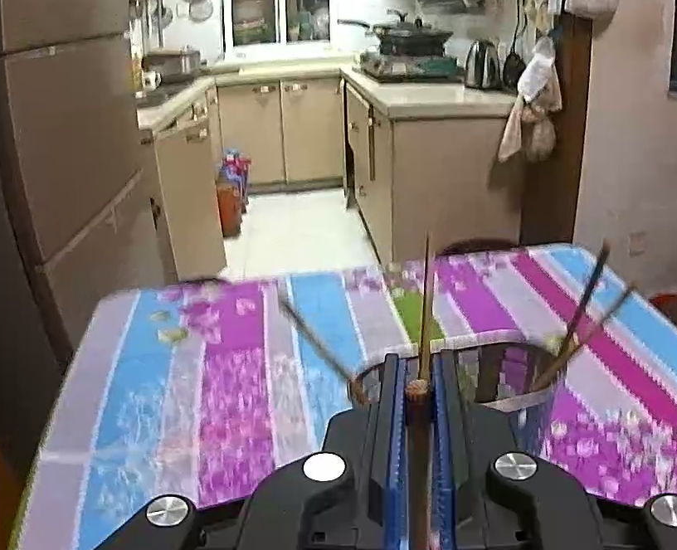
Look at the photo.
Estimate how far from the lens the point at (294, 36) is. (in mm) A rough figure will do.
3328
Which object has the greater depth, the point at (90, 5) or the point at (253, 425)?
point at (90, 5)
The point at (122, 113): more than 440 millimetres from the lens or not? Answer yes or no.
Yes
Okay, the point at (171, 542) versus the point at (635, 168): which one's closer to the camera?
point at (171, 542)
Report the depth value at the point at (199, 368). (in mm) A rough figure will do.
577
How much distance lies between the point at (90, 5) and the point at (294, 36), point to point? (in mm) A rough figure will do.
2729
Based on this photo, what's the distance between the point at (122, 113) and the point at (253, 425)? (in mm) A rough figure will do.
896
